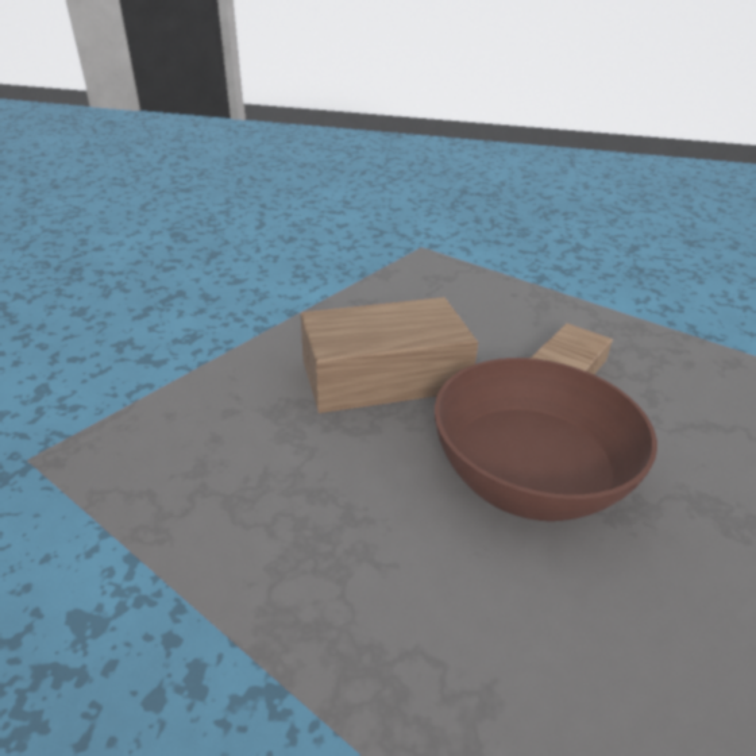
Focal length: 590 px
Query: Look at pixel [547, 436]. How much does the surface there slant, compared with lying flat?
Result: Approximately 0 degrees.
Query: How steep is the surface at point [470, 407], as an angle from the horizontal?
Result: Approximately 60 degrees.
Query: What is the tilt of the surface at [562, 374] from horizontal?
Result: Approximately 78 degrees.
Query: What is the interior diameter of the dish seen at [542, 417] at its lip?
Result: Approximately 98 mm.
